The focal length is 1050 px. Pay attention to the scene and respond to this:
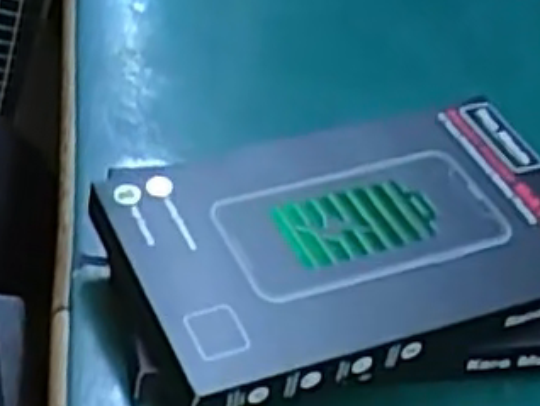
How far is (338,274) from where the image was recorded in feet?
0.93

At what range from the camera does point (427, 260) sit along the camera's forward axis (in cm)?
29.2

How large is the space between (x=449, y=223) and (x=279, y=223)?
0.05 metres

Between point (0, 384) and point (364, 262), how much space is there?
0.19 m

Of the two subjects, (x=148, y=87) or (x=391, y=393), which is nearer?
(x=391, y=393)

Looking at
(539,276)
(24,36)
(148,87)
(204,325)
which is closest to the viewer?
(204,325)

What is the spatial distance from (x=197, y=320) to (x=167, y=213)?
3.9cm

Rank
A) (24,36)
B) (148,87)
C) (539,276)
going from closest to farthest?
(539,276), (148,87), (24,36)

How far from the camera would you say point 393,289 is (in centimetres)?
28.3

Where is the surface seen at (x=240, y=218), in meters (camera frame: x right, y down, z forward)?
(-0.008, 0.004, 0.293)

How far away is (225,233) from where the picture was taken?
0.29 m

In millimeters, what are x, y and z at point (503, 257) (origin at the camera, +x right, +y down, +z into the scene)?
(63, 15, 297)

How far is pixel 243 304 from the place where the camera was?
27.1 cm

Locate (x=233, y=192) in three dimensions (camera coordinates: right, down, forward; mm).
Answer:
(-10, -3, 300)

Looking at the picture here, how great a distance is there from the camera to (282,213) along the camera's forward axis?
0.29m

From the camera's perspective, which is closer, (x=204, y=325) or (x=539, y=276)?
(x=204, y=325)

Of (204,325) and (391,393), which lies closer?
(204,325)

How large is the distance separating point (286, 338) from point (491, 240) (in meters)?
0.07

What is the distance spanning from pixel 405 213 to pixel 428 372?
45 millimetres

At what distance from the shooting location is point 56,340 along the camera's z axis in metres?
0.29

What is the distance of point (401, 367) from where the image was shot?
0.922 ft

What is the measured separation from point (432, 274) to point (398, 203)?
0.085ft

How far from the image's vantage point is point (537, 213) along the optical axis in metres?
0.31
